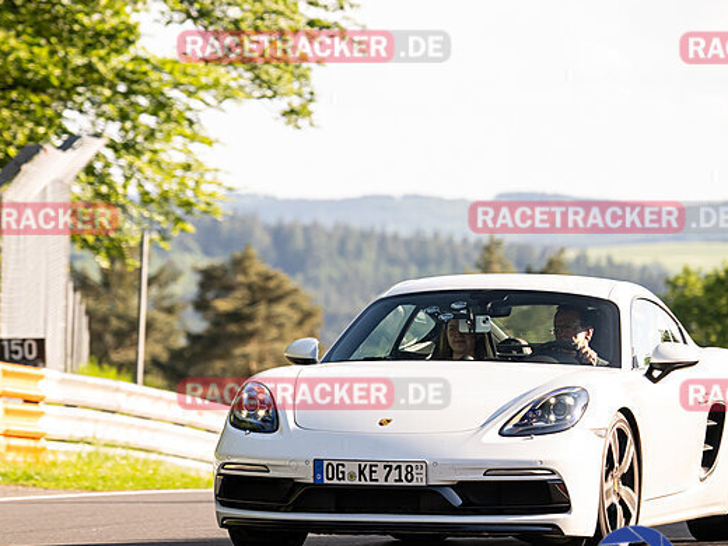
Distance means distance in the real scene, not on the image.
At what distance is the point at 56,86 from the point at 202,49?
8.06 ft

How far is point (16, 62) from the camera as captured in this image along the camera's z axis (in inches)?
837

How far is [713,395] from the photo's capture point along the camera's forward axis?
916 cm

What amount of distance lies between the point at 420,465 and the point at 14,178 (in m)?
9.24

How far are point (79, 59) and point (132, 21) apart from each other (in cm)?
101

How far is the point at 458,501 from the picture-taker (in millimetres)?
7136

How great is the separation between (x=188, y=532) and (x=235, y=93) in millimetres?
13702

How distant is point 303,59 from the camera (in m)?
22.9

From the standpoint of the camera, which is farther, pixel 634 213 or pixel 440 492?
pixel 634 213

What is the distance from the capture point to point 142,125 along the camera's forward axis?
21873 mm

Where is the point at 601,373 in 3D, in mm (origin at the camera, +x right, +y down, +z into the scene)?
(1198, 506, 7903)

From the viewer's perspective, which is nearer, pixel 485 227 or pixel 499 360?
pixel 499 360

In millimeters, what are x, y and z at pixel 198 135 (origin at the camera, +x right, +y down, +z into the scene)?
(-2424, -2015, 22631)

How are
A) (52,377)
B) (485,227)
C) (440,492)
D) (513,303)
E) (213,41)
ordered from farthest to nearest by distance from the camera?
(213,41) > (485,227) > (52,377) > (513,303) > (440,492)

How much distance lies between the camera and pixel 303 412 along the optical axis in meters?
7.58

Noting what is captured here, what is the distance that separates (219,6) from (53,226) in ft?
24.9

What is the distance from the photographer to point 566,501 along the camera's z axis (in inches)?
283

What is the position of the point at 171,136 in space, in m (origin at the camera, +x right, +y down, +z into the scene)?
(-2.76, -1.96, 22.18)

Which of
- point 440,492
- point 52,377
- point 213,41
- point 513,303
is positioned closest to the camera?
point 440,492

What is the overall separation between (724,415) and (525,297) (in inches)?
59.8

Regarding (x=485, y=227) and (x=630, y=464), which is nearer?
(x=630, y=464)

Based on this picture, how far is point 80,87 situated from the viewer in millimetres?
21436

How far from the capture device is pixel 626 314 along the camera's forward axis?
861cm
